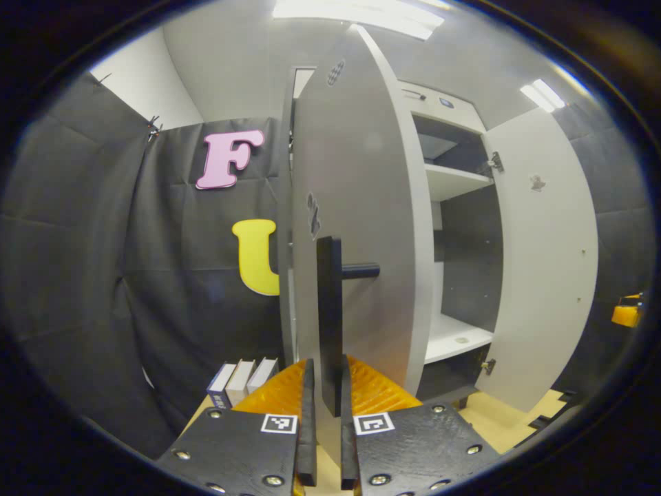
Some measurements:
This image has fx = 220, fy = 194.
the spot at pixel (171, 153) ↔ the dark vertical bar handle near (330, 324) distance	115 cm
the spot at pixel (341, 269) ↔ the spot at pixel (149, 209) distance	101 cm
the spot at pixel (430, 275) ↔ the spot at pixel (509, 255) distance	50 cm
